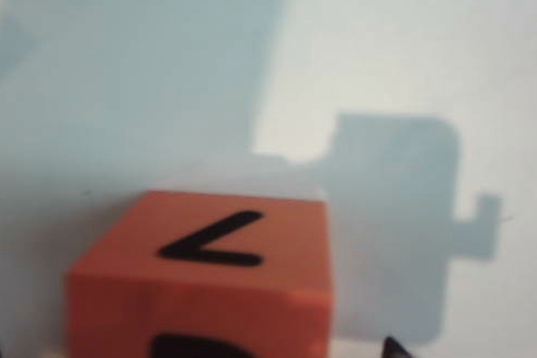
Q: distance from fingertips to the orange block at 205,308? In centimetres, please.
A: 1.2 centimetres
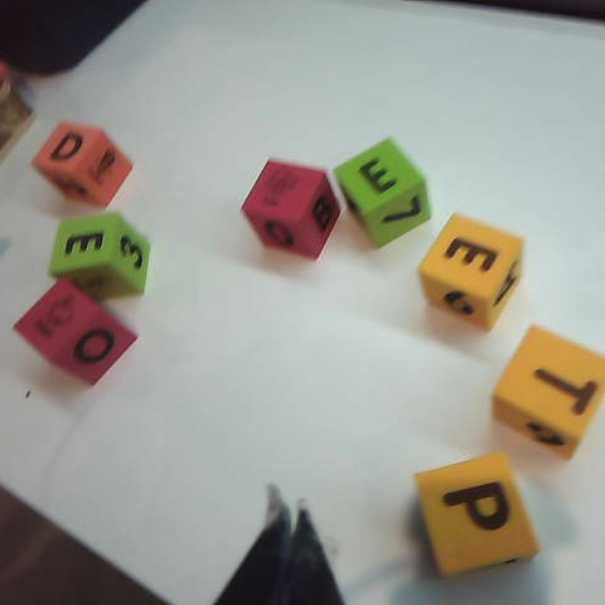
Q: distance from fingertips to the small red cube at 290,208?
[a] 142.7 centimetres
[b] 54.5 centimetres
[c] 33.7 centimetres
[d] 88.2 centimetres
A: [c] 33.7 centimetres
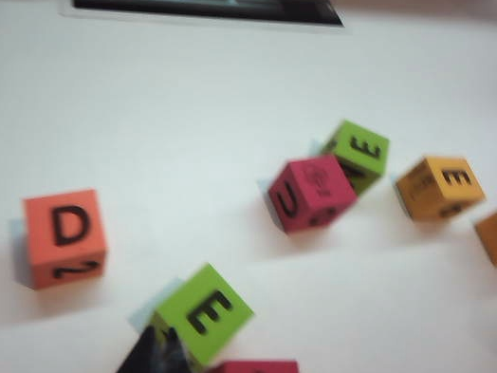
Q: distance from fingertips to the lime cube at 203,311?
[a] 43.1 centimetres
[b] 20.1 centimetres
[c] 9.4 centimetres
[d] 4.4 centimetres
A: [b] 20.1 centimetres
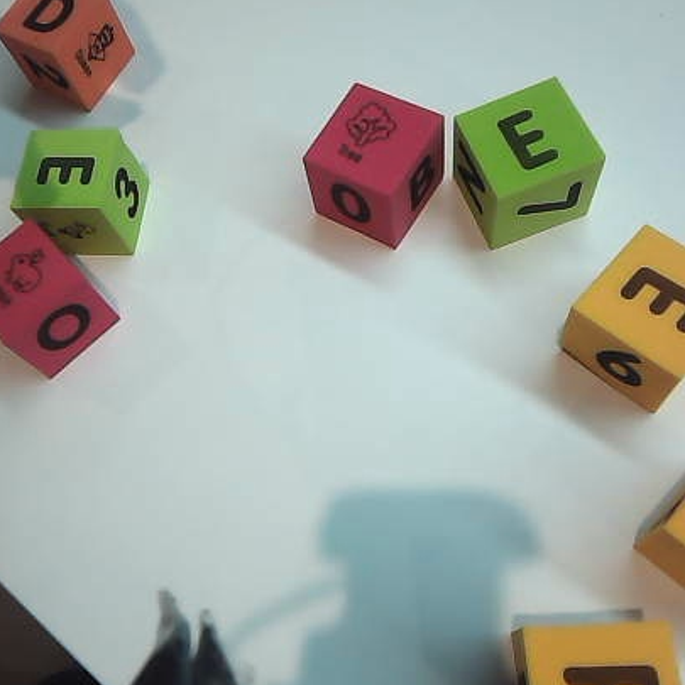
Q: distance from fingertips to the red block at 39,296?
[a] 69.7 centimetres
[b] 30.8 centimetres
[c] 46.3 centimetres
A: [b] 30.8 centimetres
